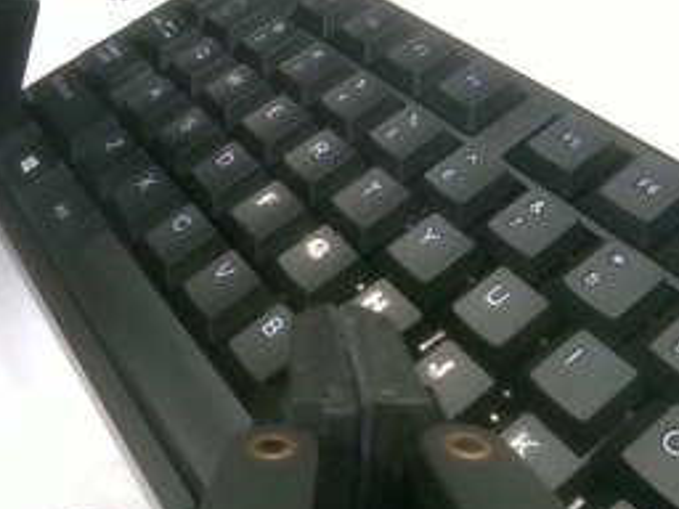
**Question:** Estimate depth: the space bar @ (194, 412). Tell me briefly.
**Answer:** Maybe 11.3 centimetres.

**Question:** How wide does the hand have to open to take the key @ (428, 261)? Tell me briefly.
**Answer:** Just about 1.7 centimetres.

